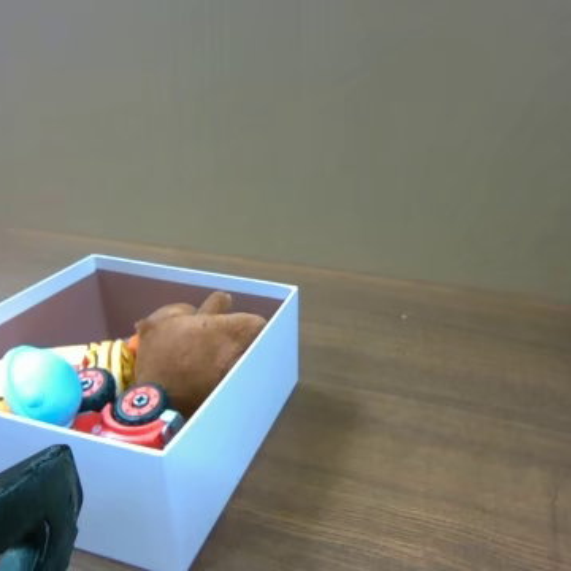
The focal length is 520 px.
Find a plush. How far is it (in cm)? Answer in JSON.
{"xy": [191, 343], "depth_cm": 34.9}
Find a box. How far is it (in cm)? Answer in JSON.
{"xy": [156, 490], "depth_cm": 24.6}
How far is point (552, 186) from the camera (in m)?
0.55
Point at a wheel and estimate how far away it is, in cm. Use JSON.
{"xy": [141, 405], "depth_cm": 30.8}
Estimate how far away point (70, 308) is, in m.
0.42
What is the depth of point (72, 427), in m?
0.30
